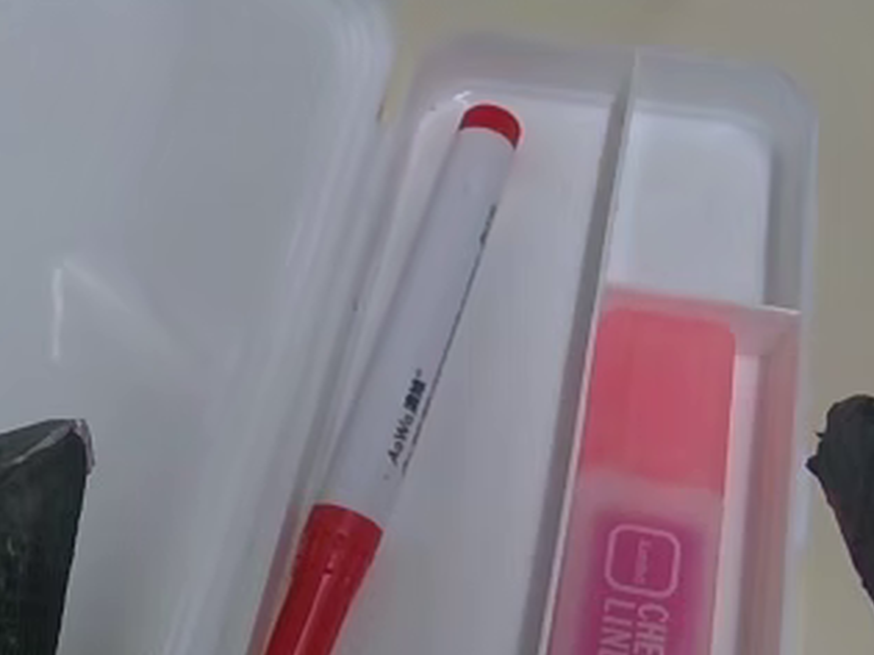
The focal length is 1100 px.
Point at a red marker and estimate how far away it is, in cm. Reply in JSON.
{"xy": [378, 445], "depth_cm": 20.5}
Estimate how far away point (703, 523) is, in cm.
19.2
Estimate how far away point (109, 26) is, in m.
0.189
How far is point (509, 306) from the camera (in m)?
0.220
